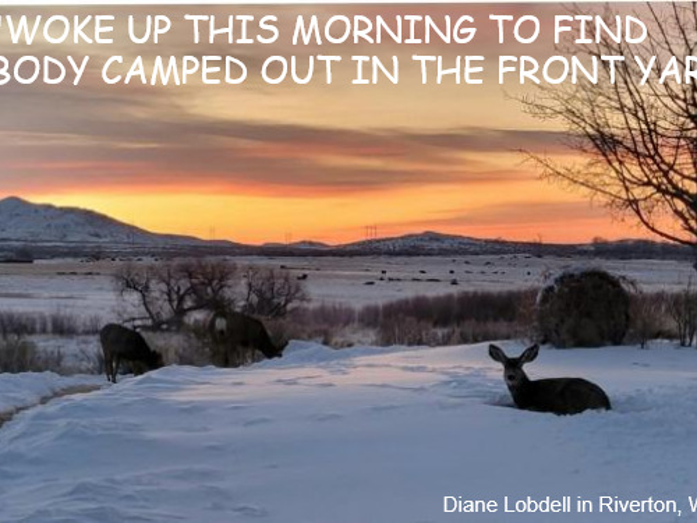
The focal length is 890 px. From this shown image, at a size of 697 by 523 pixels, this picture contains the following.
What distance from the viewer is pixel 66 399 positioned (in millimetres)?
11891

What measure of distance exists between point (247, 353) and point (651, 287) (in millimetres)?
44753

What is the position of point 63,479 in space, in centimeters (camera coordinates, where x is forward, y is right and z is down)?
(743, -238, 182)

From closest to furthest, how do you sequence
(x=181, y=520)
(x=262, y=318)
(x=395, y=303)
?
(x=181, y=520), (x=262, y=318), (x=395, y=303)

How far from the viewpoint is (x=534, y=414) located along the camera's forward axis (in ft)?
29.4

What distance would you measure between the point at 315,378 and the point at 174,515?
21.3 ft

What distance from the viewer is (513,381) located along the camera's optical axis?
10.1 meters

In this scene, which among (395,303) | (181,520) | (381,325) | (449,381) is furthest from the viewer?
(395,303)

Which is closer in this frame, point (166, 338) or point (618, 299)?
point (618, 299)

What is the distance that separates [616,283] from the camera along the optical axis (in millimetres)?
17250

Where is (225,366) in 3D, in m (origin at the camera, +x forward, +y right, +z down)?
(21.02, -2.91, 2.46)

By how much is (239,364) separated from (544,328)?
7.40m

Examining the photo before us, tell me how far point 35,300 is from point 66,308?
8797 mm

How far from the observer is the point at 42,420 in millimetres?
9915

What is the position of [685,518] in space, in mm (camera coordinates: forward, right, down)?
(6299, 2348, 1790)

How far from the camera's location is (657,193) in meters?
16.6

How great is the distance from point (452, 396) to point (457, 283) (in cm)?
6351

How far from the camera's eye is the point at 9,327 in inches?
1504

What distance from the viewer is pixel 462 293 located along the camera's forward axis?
46.6m

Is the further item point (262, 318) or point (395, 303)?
point (395, 303)

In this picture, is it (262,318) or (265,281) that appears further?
(265,281)

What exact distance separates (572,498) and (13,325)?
3573cm

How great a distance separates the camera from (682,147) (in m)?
16.3
